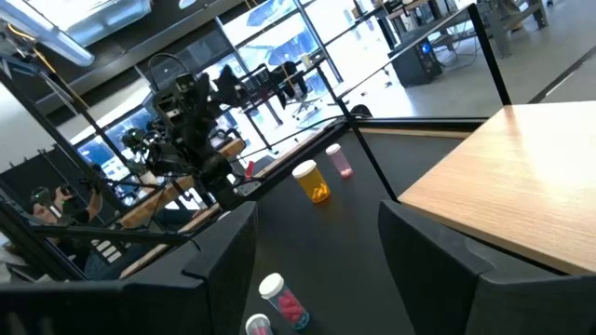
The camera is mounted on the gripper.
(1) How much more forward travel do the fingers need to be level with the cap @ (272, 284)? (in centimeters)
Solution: 15.1cm.
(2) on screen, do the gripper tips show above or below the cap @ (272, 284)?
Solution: Above.
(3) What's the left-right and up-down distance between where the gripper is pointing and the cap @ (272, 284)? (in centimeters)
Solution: Left by 3.5cm; down by 16.5cm.
